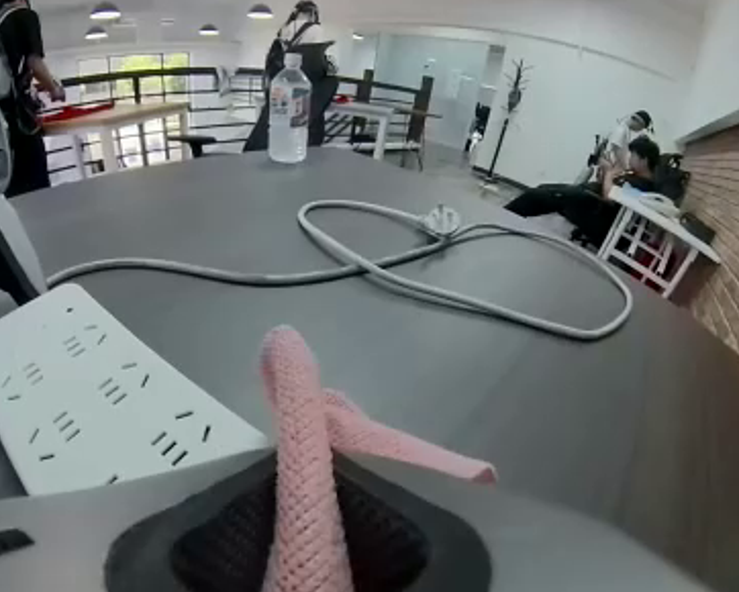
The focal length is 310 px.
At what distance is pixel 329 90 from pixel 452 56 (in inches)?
179.07

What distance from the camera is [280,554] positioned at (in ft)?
0.20

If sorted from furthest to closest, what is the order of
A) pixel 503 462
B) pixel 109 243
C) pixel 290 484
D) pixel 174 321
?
pixel 109 243, pixel 174 321, pixel 503 462, pixel 290 484

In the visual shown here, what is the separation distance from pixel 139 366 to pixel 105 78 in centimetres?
328.1

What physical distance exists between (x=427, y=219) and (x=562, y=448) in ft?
0.87

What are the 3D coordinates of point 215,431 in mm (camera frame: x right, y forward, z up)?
(-62, 111, -57)

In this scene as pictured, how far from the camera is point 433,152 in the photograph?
5.21 metres

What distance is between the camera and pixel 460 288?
0.972 feet

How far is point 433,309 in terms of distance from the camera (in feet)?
0.86

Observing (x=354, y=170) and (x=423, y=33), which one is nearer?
(x=354, y=170)

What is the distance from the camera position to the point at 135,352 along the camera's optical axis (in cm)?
12.9

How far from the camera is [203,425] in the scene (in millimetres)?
111

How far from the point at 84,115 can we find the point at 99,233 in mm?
1707

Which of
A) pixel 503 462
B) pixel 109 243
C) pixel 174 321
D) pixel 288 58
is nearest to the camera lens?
pixel 503 462

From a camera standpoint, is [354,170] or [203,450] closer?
[203,450]

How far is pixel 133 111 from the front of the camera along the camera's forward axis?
1.11m

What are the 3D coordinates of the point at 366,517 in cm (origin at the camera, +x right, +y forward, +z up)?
(0.1, 7.1, -5.8)

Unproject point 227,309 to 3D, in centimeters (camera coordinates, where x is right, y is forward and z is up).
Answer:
(-10.3, 20.8, -1.0)

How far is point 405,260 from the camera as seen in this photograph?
1.035 ft

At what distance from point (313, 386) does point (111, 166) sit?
69.04 inches

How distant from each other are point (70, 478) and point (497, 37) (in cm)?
575.9

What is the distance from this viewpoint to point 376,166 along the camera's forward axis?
0.64 meters

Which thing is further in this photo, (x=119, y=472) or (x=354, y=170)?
(x=354, y=170)
